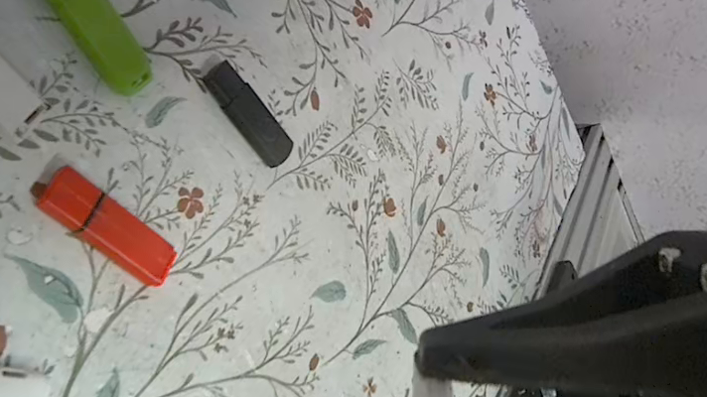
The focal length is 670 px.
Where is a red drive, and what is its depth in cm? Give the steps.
Pixel: (74, 199)
Edge pixels: (48, 182), (168, 270)
Apparent size = √((168 − 48)² + (270 − 182)²) = 149 px
Physical size ≈ 5.6 cm
Distance from the camera = focal length × physical size ÷ apparent size = 670 × 5.6 ÷ 149 = 25.2 cm
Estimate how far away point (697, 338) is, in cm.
11.9
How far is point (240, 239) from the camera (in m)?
0.32
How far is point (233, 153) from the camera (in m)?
0.33
